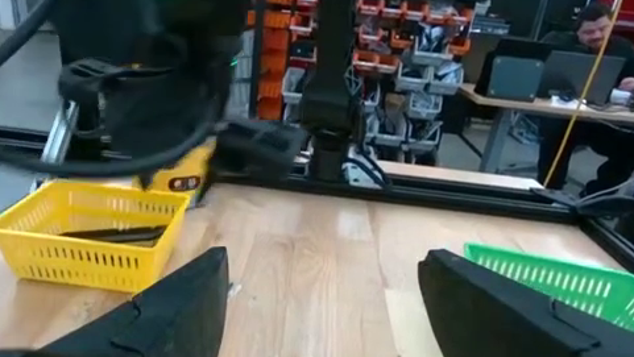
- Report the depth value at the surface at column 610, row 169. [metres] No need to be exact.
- 2.7 m.
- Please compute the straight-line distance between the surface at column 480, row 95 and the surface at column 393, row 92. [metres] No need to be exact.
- 0.4 m.
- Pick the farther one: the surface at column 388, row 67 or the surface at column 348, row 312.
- The surface at column 388, row 67.
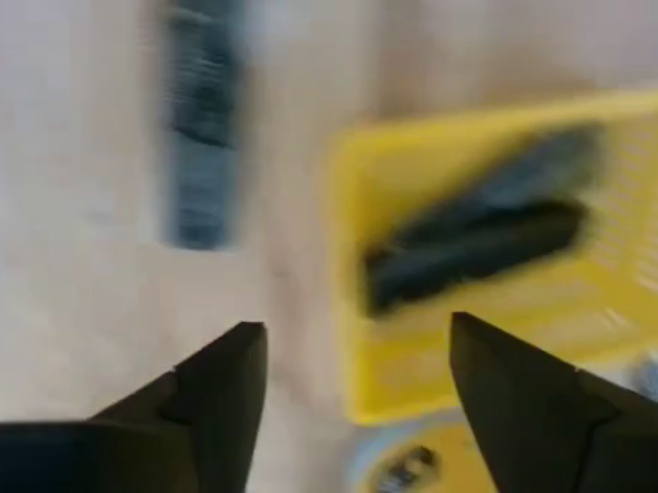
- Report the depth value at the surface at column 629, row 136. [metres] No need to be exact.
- 0.2 m.
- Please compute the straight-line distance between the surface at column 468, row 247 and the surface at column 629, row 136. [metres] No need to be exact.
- 0.1 m.
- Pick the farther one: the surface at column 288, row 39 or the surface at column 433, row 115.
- The surface at column 433, row 115.
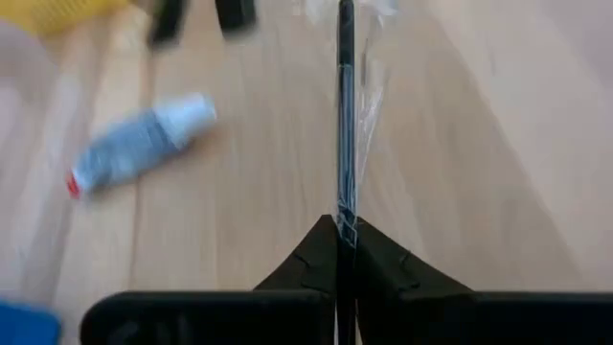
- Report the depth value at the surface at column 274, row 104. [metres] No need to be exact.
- 0.2 m.
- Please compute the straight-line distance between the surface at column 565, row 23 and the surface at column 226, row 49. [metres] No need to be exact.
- 0.2 m.
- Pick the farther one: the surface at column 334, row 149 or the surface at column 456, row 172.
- The surface at column 334, row 149.
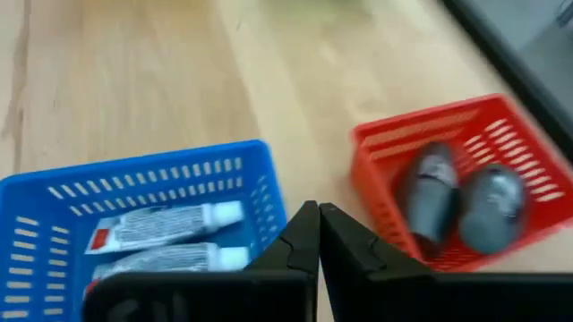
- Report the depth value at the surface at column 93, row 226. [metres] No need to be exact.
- 0.2 m.
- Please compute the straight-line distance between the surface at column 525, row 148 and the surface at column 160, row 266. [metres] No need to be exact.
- 0.3 m.
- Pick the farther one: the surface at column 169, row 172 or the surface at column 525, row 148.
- The surface at column 525, row 148.
